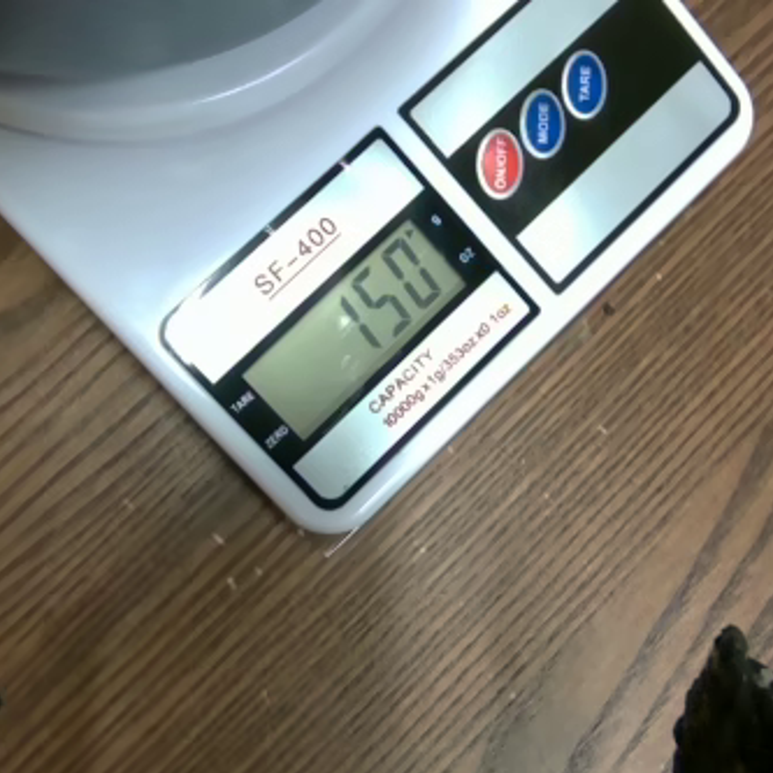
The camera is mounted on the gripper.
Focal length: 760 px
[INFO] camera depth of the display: 168 mm
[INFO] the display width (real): 20 mm
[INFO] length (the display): 51 mm
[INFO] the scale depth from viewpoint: 166 mm
